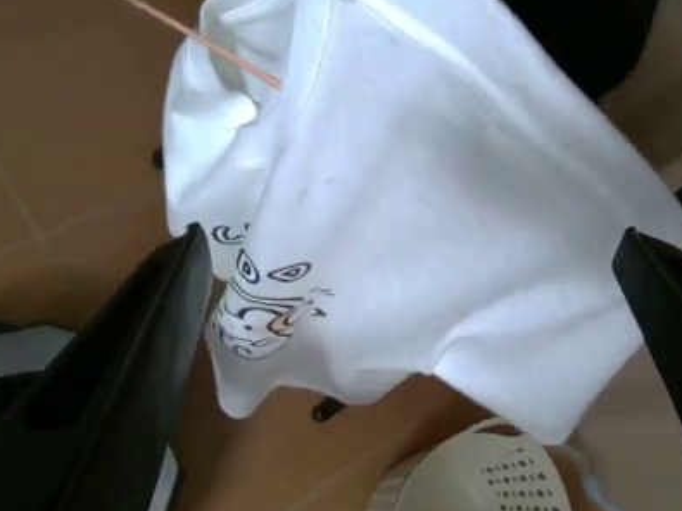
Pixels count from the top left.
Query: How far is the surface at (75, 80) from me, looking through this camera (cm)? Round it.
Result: about 142 centimeters
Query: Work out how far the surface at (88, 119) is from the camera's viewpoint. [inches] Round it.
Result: about 55 inches
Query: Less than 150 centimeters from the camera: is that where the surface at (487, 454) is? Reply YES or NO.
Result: YES
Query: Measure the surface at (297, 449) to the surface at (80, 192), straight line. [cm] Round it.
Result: about 78 centimeters
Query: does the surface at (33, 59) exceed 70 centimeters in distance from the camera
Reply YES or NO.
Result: YES
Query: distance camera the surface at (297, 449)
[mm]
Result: about 1254 millimeters
